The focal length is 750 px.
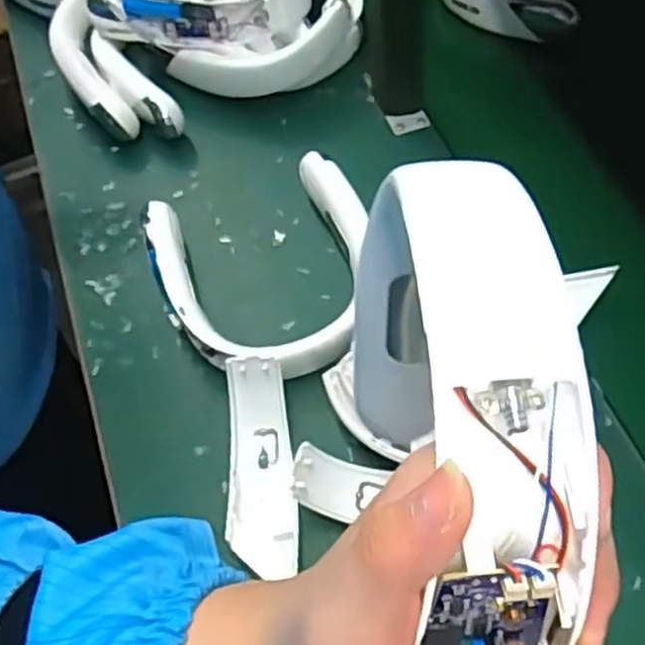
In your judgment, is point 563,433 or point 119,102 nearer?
point 563,433

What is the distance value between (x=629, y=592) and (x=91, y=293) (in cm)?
51.6

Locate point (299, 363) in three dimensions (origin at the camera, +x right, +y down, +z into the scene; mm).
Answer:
(-17, 33, 628)

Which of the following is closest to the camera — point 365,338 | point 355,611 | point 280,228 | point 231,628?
point 355,611

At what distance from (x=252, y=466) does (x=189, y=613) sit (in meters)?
0.37

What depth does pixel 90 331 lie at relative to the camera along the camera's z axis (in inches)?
27.13

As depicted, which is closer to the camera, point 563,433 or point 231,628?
point 563,433

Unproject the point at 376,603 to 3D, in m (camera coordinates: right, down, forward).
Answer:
(0.013, 0.063, 0.171)

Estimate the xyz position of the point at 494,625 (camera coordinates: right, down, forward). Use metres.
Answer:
(0.049, 0.085, 0.211)

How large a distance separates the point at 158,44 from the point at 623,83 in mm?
520

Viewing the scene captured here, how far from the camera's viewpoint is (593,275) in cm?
63.6

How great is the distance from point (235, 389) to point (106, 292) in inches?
7.24

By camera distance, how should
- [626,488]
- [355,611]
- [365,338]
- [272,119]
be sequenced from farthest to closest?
[272,119], [626,488], [365,338], [355,611]

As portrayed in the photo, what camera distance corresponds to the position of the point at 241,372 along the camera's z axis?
602mm

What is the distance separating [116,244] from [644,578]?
540 millimetres

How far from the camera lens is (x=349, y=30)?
811mm

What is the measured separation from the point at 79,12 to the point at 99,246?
30.5 cm

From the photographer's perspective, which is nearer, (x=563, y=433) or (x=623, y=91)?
(x=563, y=433)

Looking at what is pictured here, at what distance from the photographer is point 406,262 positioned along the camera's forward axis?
308 millimetres

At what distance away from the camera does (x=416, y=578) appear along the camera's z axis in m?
0.17

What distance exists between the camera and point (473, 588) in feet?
0.66

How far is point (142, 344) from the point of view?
678mm

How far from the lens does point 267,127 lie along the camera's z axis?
2.644ft
